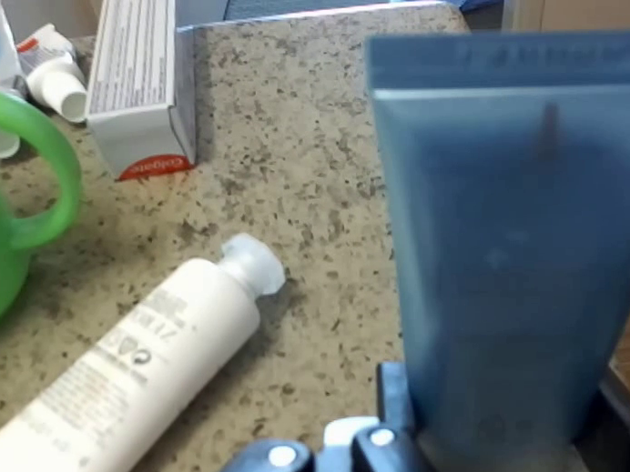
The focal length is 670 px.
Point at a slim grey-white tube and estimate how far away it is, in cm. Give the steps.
Location: (107, 400)
Endpoints: (79, 358), (156, 440)
Apparent size = √((156 - 79)² + (440 - 358)²) = 112 px
Real size ≈ 3.1 cm
Distance = focal length · real size / apparent size = 670 · 3.1 / 112 = 18.5 cm
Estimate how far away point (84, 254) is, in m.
0.248
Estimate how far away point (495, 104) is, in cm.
9.5
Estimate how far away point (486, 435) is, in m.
0.156
